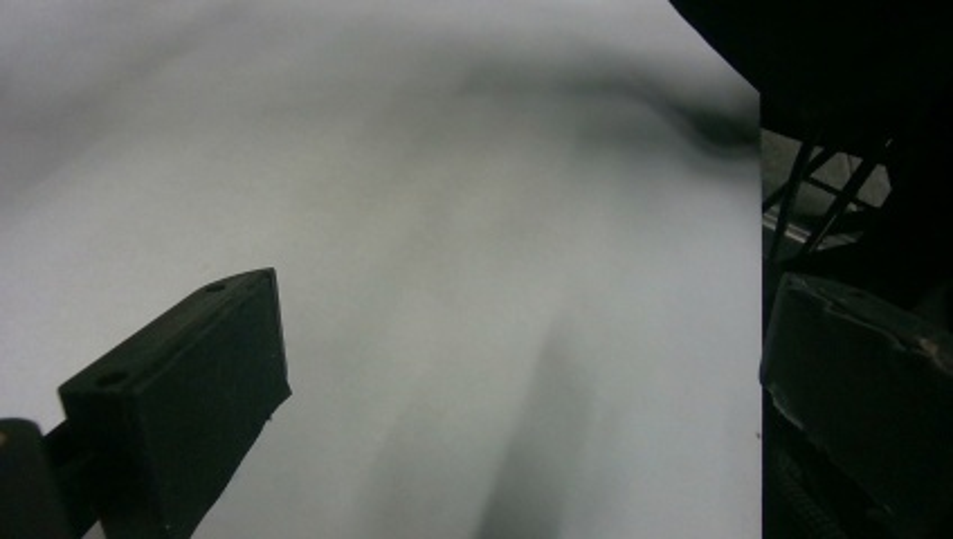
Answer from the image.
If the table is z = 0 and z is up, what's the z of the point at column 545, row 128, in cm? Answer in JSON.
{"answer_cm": 0.0}
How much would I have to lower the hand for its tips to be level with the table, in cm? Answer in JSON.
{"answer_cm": 5.0}
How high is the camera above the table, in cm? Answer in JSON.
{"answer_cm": 14.2}
